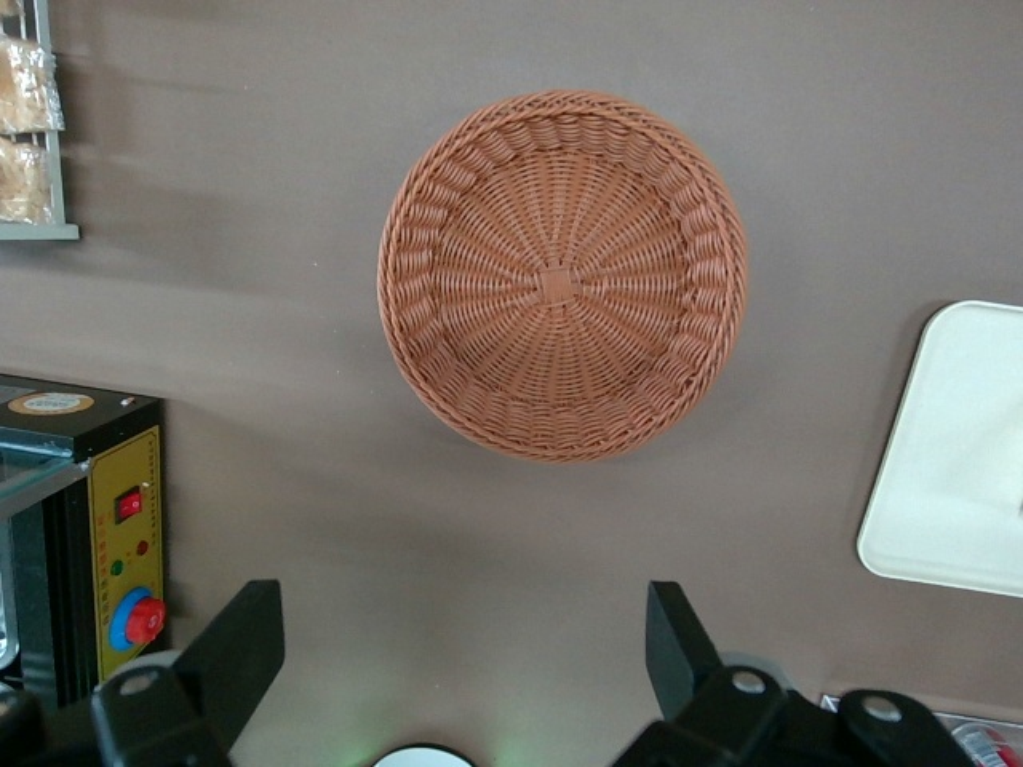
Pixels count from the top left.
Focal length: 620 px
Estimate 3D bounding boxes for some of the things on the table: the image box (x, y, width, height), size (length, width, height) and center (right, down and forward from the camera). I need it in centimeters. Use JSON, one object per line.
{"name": "brown wicker basket", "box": [379, 91, 367, 371], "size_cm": [28.3, 27.9, 5.9], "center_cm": [4.0, -8.0, 51.8]}

